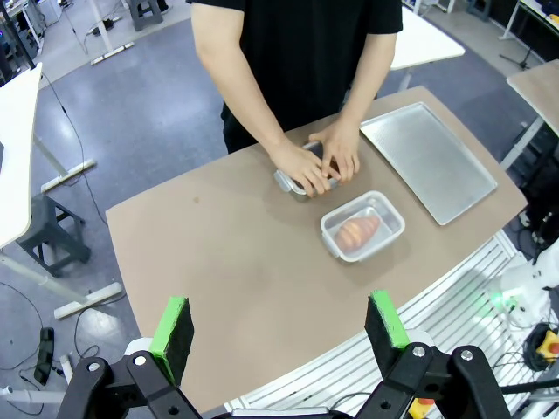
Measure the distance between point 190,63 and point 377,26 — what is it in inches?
90.33

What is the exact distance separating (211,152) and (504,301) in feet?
6.071

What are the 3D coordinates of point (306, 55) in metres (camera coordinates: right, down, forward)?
(0.069, -0.406, 0.741)

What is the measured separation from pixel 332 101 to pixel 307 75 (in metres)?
0.172

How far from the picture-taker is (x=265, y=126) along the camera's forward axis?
2.343 feet

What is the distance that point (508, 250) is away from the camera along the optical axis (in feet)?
2.954

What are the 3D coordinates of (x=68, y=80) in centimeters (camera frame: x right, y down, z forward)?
(-217.7, -137.9, 255.9)

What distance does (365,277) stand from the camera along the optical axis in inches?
28.81

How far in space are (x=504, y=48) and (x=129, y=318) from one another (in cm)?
493.3

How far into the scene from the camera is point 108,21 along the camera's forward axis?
121.47 inches

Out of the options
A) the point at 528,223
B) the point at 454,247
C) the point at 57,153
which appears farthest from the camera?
the point at 57,153

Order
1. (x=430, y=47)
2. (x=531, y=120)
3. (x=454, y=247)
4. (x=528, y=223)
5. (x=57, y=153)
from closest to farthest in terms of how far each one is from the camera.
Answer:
1. (x=454, y=247)
2. (x=430, y=47)
3. (x=528, y=223)
4. (x=57, y=153)
5. (x=531, y=120)

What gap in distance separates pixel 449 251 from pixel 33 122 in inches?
65.32

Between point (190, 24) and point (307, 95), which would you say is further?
point (190, 24)

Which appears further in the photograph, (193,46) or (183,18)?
(183,18)

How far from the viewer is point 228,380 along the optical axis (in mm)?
618

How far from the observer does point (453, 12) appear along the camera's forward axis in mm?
3376

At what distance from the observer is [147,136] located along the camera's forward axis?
2.140m

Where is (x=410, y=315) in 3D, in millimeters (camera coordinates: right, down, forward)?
(371, 288, 817)

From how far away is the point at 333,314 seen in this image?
690 millimetres

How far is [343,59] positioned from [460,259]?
0.632 m

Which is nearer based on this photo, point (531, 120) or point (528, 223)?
point (528, 223)

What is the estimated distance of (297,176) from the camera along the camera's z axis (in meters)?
0.744
